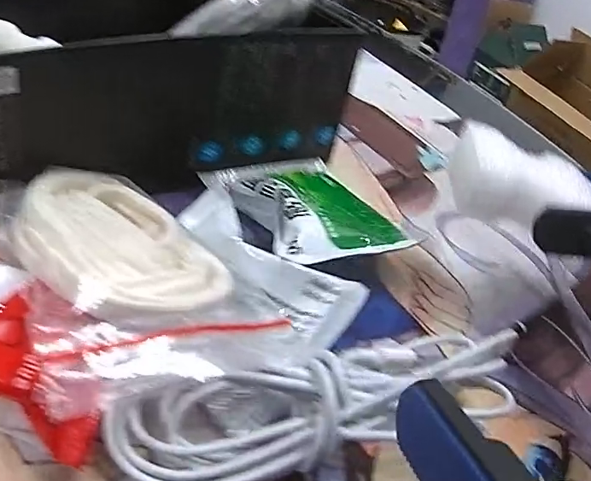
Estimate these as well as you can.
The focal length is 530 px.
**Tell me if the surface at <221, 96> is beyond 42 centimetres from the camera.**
No.

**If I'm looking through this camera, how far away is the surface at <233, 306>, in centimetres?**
About 15.8 centimetres.

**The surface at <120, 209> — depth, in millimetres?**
About 174 millimetres.

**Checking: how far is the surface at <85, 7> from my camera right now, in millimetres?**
The depth is 252 millimetres.

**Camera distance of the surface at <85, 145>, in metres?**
Roughly 0.187 metres from the viewpoint.

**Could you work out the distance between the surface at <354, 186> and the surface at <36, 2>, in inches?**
That's roughly 7.7 inches.

